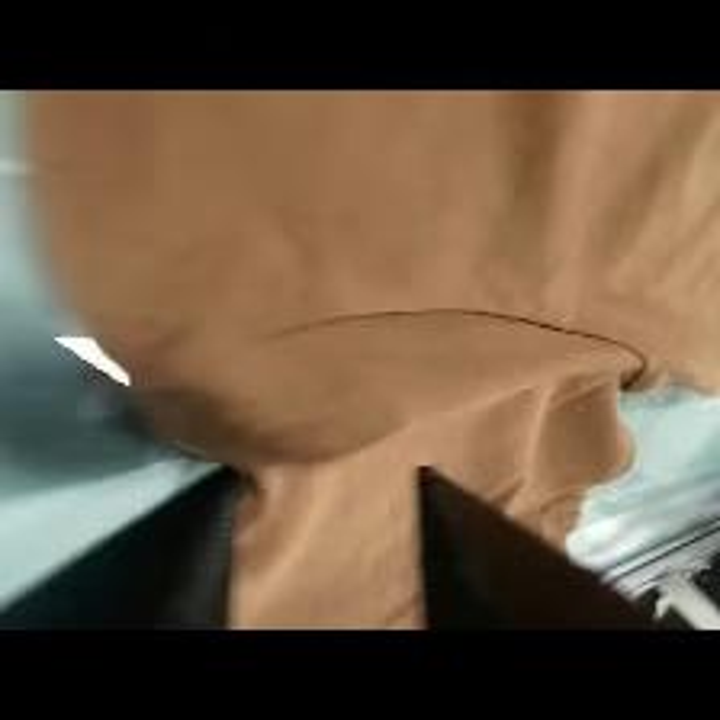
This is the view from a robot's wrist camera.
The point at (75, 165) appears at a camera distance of 116 millimeters.
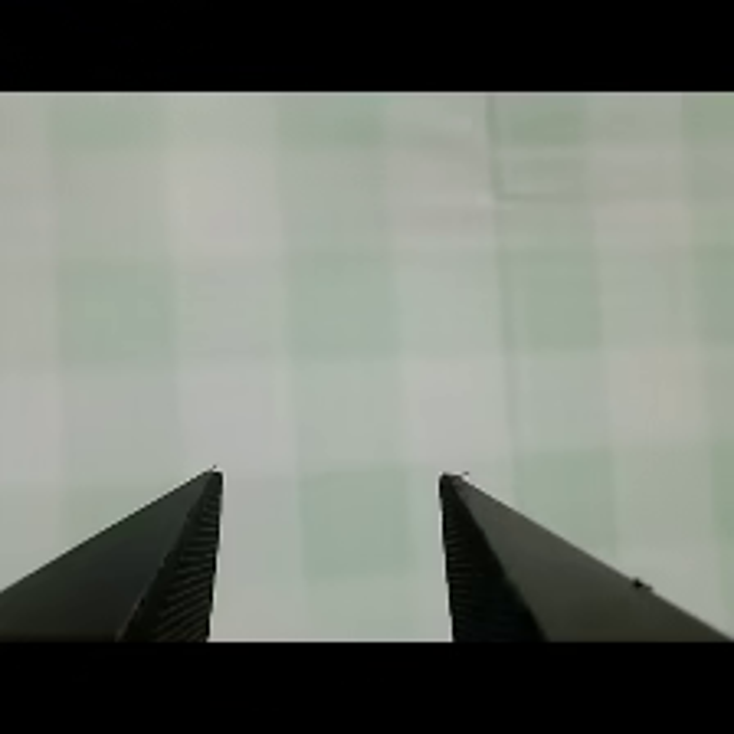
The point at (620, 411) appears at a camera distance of 296 millimeters.
